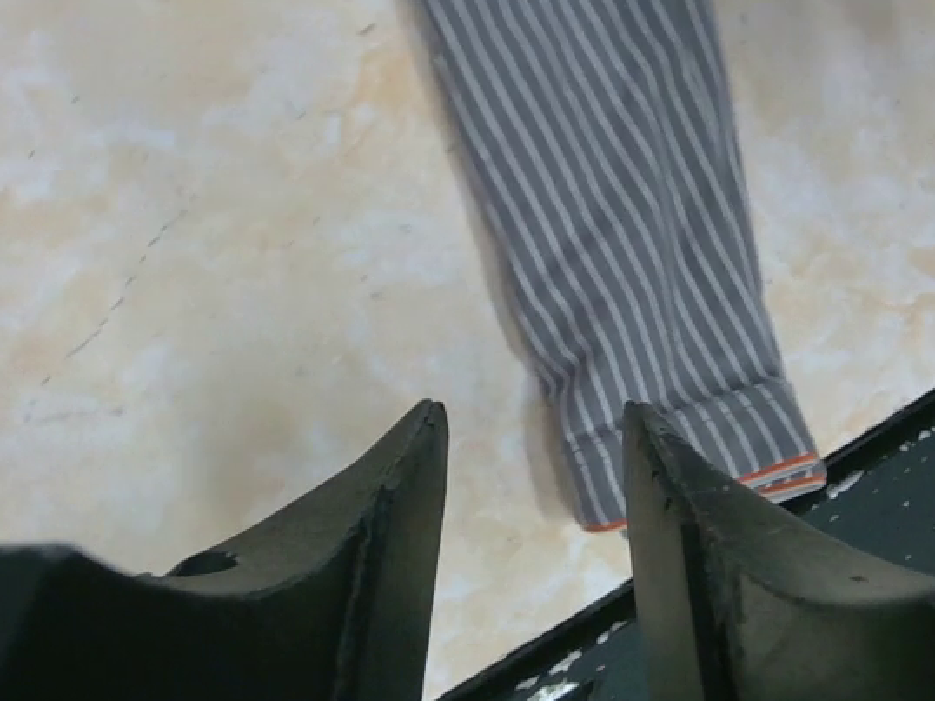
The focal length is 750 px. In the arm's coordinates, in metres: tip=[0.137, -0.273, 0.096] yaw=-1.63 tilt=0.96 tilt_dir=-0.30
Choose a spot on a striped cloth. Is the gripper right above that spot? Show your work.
Striped cloth: pixel (565, 2)
Where the gripper would land: (444, 401)
Offset right in the picture ≈ 0.038 m
Offset up in the picture ≈ 0.129 m
Picture right, in the arm's axes = (cos(yaw), sin(yaw)) = (cos(-1.63), sin(-1.63)) = (-0.059, -0.998)
Picture up, in the arm's axes = (-sin(yaw), cos(yaw)) = (0.998, -0.059)
Move = offset right · picture right + offset up · picture up = 0.038 · (-0.059, -0.998) + 0.129 · (0.998, -0.059) = (0.127, -0.046) m
Target = tip + move = (0.137, -0.273) + (0.127, -0.046) = (0.264, -0.319) m
Distance to move = √(0.127² + (-0.046)²) = 0.135 m
Lined up (within 0.02 m)? 0.135 ≥ 0.02, so no
